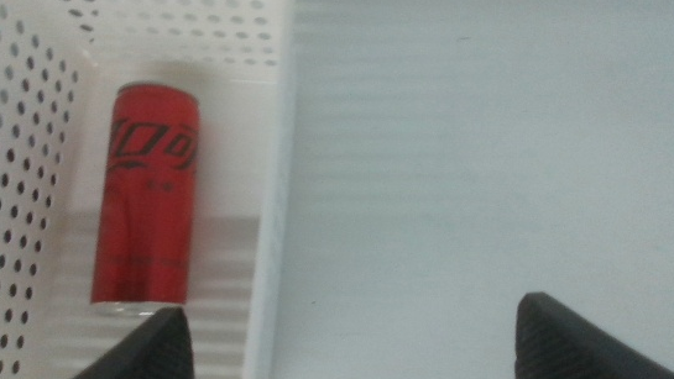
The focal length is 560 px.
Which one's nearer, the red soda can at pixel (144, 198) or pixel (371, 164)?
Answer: The red soda can at pixel (144, 198).
